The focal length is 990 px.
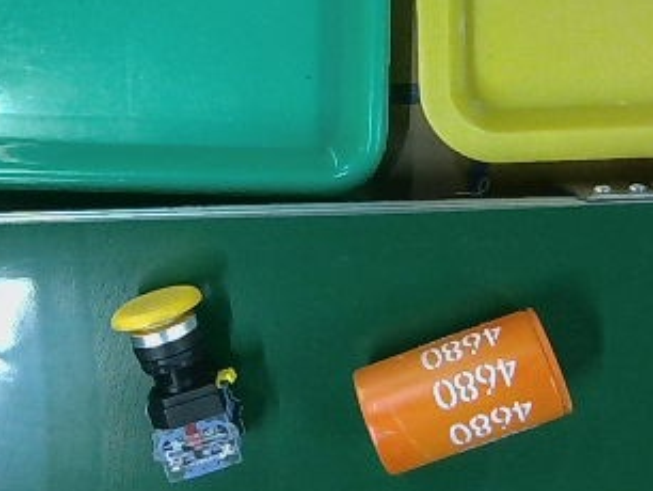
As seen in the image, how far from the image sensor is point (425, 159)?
48.7 cm

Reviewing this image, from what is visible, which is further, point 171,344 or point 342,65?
point 342,65

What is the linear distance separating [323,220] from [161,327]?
0.08m

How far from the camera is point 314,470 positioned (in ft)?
1.46

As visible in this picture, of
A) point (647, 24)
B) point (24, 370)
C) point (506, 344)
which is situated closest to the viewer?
point (506, 344)

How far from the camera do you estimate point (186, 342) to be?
420 millimetres

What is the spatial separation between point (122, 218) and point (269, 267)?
0.218ft

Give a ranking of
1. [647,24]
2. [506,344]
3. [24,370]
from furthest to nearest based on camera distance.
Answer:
[647,24]
[24,370]
[506,344]

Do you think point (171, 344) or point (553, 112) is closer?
point (171, 344)

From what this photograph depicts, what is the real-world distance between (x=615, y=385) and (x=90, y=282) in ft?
0.76

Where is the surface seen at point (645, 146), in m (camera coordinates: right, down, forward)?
(0.147, -0.046, 0.454)

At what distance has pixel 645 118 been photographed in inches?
18.25

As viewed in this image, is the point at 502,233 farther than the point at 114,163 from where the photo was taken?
No

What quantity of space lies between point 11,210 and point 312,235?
0.544 feet

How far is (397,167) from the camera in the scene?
48.9 centimetres

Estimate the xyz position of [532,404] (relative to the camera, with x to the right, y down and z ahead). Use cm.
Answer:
(8.4, 6.5, 40.6)

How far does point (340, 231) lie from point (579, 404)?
0.426 ft

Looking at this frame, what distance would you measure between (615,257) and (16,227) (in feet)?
0.84

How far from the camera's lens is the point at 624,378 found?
433 mm

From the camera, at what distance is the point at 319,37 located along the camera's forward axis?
0.48 meters

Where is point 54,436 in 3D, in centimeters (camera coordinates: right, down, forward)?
(-12.1, 8.5, 44.5)

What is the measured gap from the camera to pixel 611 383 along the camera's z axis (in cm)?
43.4

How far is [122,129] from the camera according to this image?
0.49 meters
